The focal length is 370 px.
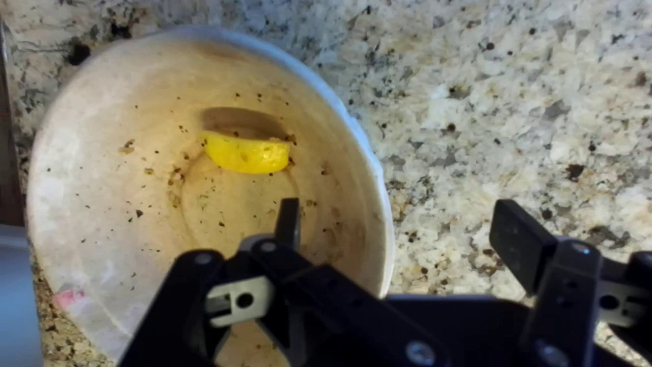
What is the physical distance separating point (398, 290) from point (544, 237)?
0.135m

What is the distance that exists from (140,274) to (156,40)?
162mm

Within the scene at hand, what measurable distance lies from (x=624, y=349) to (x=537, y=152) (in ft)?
0.440

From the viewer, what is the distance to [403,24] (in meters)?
0.215

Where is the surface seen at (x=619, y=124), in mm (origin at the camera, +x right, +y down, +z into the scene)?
(159, -33, 204)

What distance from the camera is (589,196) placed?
21.4 cm

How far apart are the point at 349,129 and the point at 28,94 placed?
0.841ft

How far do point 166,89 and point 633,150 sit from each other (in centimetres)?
25.8

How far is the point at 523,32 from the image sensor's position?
0.670ft

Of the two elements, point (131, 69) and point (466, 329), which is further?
point (131, 69)

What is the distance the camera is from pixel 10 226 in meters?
1.422

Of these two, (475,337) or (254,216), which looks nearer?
(475,337)

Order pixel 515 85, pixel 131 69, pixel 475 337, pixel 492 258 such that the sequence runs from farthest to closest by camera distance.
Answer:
pixel 492 258
pixel 515 85
pixel 131 69
pixel 475 337

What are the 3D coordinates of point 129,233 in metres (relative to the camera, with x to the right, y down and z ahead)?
(-0.134, 0.034, 0.252)

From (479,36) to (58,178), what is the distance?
251 millimetres

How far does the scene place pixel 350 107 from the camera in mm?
230

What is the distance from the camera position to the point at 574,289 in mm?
90

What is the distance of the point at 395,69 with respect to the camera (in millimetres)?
220

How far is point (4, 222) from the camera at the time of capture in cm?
146.3

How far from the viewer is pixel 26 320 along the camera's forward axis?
34.43 inches

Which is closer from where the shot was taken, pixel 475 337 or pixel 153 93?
pixel 475 337

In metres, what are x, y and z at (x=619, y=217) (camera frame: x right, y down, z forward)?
(0.166, 0.019, 0.214)

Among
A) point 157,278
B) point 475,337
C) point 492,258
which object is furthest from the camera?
point 157,278
